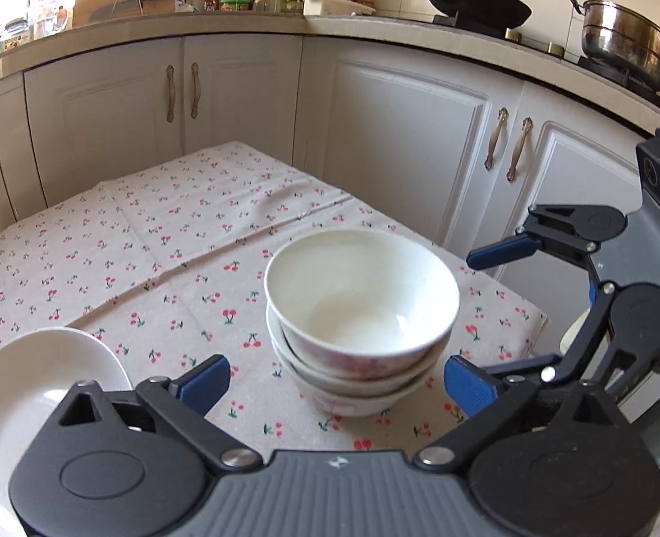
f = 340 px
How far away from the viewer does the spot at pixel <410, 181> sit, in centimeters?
around 79.7 cm
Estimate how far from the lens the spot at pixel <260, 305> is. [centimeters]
around 28.5 cm
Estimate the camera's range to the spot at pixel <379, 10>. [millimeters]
around 1044 mm
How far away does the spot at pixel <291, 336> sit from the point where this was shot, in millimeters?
around 157 mm
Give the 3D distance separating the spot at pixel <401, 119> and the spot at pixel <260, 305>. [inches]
around 25.1 in
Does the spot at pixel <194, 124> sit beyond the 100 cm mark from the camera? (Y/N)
N
